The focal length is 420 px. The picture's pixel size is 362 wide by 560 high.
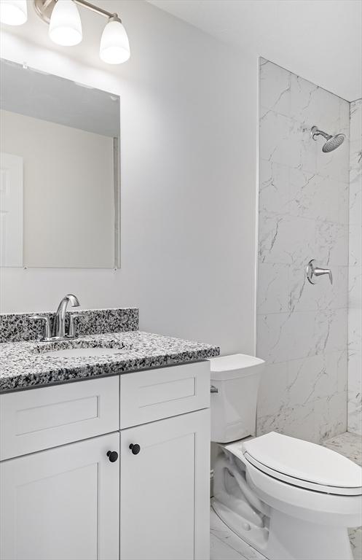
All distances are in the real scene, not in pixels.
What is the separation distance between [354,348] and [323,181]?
122cm

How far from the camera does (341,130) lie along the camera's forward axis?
3.04 m

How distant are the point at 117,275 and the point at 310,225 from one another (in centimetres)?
151

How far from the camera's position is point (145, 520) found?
50.3 inches

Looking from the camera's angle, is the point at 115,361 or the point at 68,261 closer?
the point at 115,361

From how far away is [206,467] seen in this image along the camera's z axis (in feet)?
4.74

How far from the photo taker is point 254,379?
198 centimetres

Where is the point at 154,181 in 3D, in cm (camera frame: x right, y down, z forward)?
(-12, -45, 194)

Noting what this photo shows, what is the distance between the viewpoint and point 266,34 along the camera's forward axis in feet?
7.20

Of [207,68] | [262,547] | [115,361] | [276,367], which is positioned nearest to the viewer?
[115,361]

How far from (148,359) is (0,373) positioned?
413mm

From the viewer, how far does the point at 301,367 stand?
8.86 feet

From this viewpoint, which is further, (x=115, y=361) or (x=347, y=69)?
(x=347, y=69)

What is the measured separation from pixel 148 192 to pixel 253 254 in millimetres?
770

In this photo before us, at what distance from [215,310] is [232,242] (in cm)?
38

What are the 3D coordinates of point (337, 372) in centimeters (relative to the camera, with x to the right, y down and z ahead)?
(112, 66, 300)

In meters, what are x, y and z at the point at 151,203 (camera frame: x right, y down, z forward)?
(-0.13, -0.35, 1.93)

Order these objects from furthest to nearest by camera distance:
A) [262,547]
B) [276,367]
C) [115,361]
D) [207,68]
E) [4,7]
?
[276,367] > [207,68] > [262,547] > [4,7] > [115,361]

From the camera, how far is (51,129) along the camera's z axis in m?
1.66

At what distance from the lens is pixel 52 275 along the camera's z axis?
1.65 meters

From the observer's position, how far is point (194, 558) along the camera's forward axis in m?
1.42

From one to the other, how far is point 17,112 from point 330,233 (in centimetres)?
217
